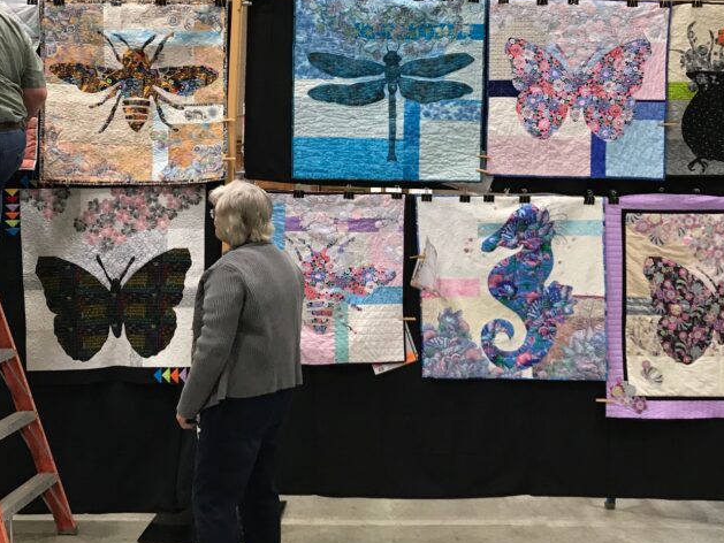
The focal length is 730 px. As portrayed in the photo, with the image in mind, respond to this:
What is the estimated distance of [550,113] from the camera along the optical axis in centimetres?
296

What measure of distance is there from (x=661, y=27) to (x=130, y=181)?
2.25 meters

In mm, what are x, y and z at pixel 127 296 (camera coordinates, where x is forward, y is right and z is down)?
(2980, -960, 97)

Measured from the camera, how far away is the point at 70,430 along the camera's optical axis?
3065 mm

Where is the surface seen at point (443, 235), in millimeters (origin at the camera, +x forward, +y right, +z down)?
(3004, 335, -153)

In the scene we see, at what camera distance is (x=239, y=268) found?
2030 millimetres

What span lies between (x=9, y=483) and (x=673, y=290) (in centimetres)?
286

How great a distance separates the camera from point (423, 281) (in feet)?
9.86

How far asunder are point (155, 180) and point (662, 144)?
2.07 m

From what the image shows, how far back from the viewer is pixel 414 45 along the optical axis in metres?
2.92

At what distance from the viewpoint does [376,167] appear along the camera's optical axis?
116 inches

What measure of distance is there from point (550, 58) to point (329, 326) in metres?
1.42

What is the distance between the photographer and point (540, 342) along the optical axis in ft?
10.0

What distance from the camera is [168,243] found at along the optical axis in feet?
9.76

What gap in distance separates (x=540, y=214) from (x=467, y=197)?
307 mm

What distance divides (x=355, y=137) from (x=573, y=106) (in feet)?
2.97

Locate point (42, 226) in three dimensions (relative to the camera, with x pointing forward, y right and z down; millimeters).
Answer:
(2925, -1297, -187)

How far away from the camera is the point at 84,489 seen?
3082mm
